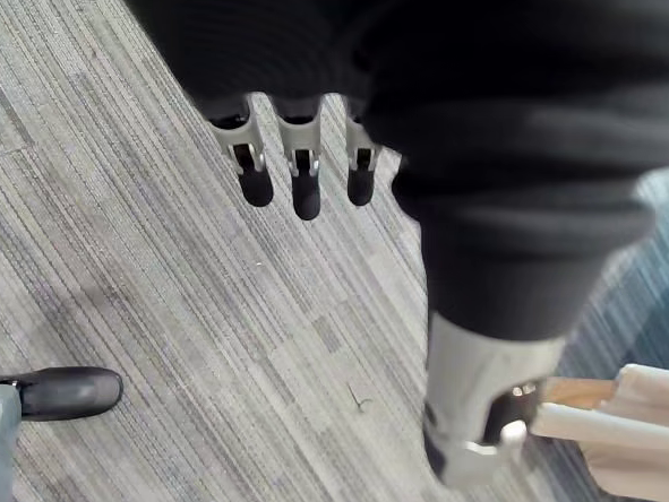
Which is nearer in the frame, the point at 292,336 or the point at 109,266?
the point at 109,266

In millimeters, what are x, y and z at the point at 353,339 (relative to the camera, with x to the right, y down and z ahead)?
(38, 174, 664)

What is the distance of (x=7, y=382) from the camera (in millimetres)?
454

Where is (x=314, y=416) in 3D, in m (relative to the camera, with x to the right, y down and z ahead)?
(-0.036, 0.295, 0.602)

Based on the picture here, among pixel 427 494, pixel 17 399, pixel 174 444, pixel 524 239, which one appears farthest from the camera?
pixel 427 494

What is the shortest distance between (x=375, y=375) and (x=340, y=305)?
0.156 metres

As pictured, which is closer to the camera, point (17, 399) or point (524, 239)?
point (524, 239)

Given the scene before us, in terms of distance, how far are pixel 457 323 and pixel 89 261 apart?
0.594m

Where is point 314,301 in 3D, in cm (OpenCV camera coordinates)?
(-3.8, 9.5, 64.4)

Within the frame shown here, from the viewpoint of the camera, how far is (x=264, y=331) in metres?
0.593

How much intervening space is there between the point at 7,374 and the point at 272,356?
359mm

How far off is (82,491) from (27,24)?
70.0cm

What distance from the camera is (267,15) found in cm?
5.9

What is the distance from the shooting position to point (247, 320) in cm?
58.6

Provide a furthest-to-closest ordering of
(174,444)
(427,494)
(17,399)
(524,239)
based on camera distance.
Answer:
(427,494)
(174,444)
(17,399)
(524,239)

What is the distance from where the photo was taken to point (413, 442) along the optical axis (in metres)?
0.667

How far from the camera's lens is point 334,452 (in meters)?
0.604

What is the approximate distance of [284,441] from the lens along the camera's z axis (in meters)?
0.574

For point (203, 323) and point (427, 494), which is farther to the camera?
point (427, 494)

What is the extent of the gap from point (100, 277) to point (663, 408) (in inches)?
38.52

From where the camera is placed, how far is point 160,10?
0.064 meters

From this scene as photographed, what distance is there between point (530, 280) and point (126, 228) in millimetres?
604

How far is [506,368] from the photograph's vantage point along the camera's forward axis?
0.212ft
